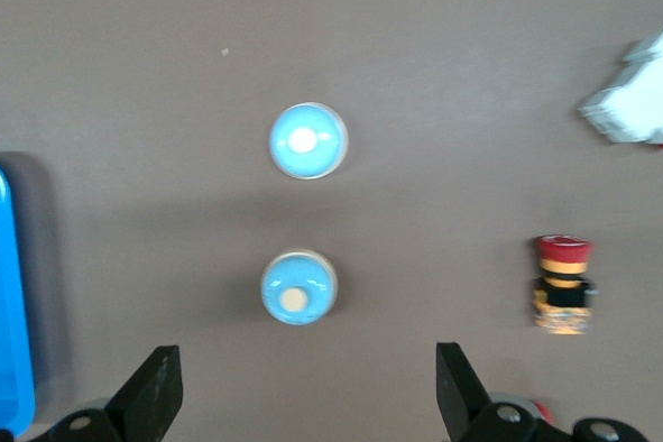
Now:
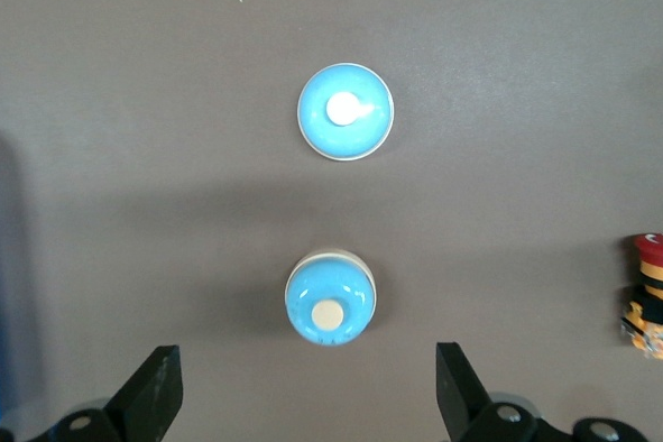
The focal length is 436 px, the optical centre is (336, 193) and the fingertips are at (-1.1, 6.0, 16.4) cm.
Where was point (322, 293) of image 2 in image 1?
[289, 284]
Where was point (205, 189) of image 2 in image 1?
[199, 202]
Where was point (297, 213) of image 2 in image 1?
[271, 221]
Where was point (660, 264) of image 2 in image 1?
[556, 259]
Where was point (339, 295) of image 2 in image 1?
[303, 285]
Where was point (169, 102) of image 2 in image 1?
[170, 134]
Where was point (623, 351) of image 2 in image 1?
[532, 330]
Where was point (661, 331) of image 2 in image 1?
[557, 312]
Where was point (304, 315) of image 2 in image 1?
[276, 301]
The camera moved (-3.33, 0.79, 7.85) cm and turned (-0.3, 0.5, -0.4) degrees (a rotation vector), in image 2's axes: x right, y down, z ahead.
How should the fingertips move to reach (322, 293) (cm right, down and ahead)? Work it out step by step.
Match in image 1: (289, 284)
Lens distortion: small
Corrected for the turn = (289, 284) rotated by (0.3, -0.5, 0.4) degrees = (285, 281)
Parallax in x = 285 - 322 = -37 px
Pixels from centre = 285 - 336 = -51 px
Depth = (focal length · move right - pixels from centre · move ahead) / parallax = (436 · (-3.33) - (-51) · 7.85) / (-37) = (-1451.88 - (-400.35)) / (-37) = -1051.53 / (-37) = 28.4 cm
Right of the camera = (x - centre x) · depth / focal length = (322 - 336) · 28.4 / 436 = -0.9 cm
Down from the camera = (y - centre y) · depth / focal length = (293 - 193) · 28.4 / 436 = 6.5 cm
From the fingertips = (right, down, depth) - fingertips = (-0.9, 6.5, 28.4) - (-1.1, 6.0, 16.4) = (0.2, 0.5, 12.0) cm
If I closed now, would that point be between the fingertips? no
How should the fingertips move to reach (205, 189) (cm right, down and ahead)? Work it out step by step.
Match in image 1: (199, 202)
Lens distortion: small, but there's too little parallax to triangulate reliably
Estimated depth ≈ 30.9 cm
Right of the camera = (x - centre x) · depth / focal length = (205 - 336) · 30.9 / 436 = -9.3 cm
Down from the camera = (y - centre y) · depth / focal length = (189 - 193) · 30.9 / 436 = -0.3 cm
From the fingertips = (right, down, depth) - fingertips = (-9.3, -0.3, 30.9) - (-1.1, 6.0, 16.4) = (-8.2, -6.3, 14.5) cm
If I closed now, would that point be between the fingertips? no
